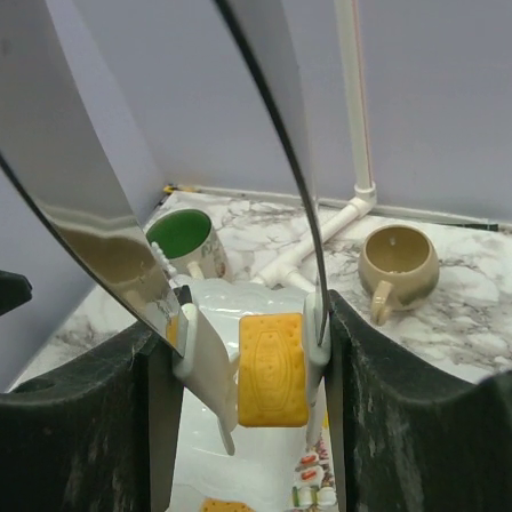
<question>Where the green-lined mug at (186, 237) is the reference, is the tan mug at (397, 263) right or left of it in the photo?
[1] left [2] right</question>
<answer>2</answer>
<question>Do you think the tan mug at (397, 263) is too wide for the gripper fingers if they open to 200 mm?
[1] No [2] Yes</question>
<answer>1</answer>
